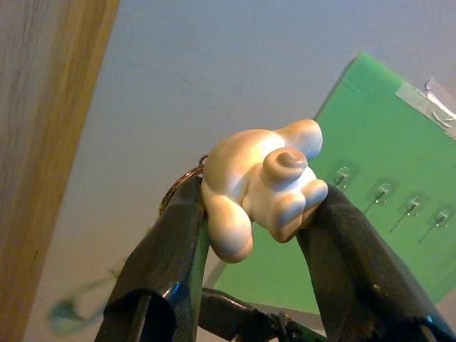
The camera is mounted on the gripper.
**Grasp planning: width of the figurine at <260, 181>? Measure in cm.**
3.4 cm

